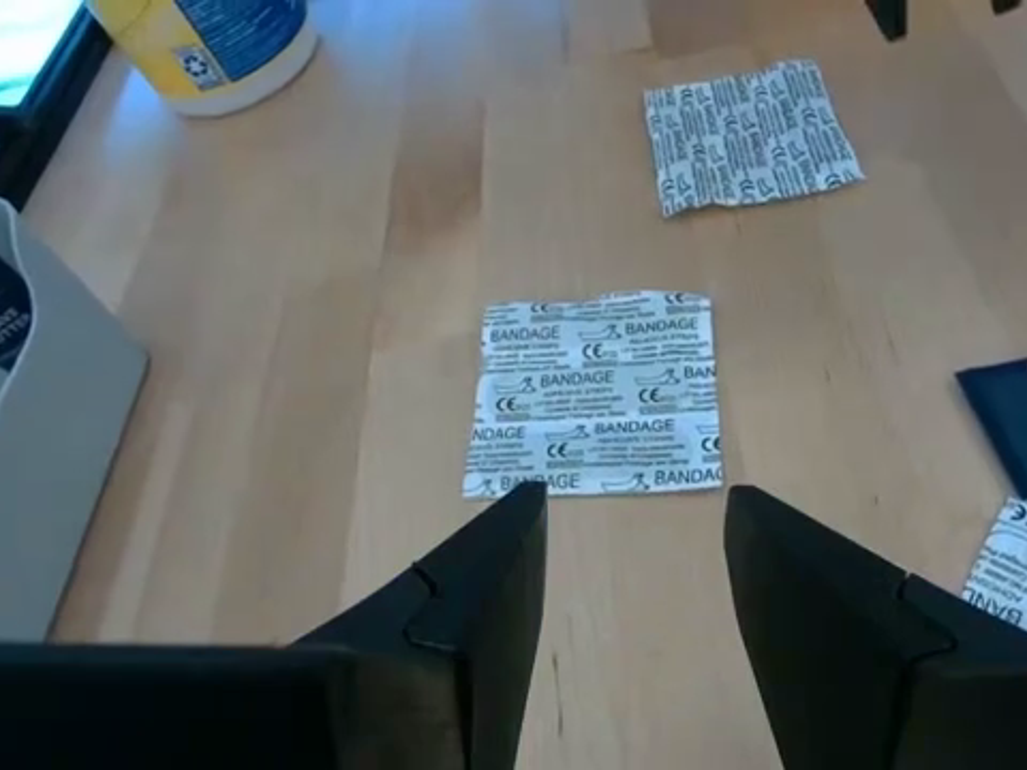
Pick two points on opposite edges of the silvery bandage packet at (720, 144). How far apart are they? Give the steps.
Actual span ≈ 8.0 cm
Edge pixels: (655, 158), (835, 120)
Span in the image = √((835 − 655)² + (158 − 120)²) = 184 px
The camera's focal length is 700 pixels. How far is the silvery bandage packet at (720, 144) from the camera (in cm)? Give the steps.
Distance from the camera = focal length × actual span / span in the image = 700 × 8.0 / 184 = 30.4 cm
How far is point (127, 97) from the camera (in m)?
0.456
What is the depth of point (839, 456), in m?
0.223
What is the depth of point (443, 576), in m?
0.072
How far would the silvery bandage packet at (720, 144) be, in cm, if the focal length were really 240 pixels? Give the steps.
Distance from the camera = focal length × actual span / span in the image = 240 × 8.0 / 184 = 10.4 cm
